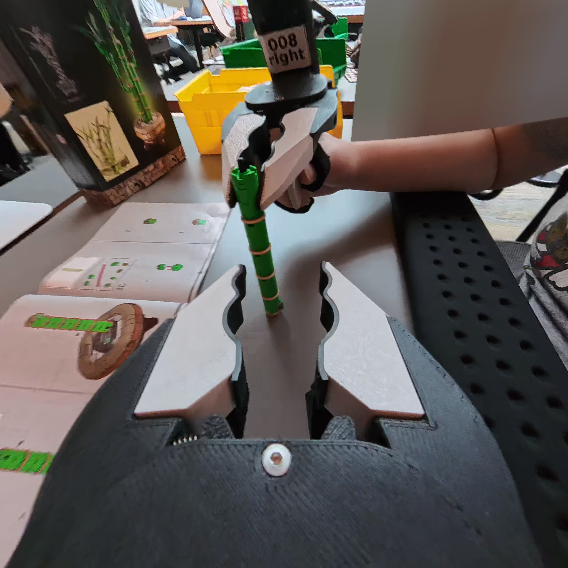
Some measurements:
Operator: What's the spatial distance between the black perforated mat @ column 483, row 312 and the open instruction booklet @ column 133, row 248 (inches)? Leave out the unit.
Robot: 15.3
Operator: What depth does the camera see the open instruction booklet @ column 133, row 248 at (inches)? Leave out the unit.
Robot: 12.6
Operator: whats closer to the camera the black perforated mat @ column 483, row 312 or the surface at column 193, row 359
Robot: surface at column 193, row 359
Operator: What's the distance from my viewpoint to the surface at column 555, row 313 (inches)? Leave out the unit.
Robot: 8.5
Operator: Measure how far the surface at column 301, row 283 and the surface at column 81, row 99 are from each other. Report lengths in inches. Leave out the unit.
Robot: 14.4
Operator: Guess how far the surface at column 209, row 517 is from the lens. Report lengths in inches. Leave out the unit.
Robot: 1.7
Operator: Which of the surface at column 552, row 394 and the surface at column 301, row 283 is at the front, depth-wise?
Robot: surface at column 552, row 394
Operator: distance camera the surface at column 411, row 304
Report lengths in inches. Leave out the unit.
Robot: 9.6
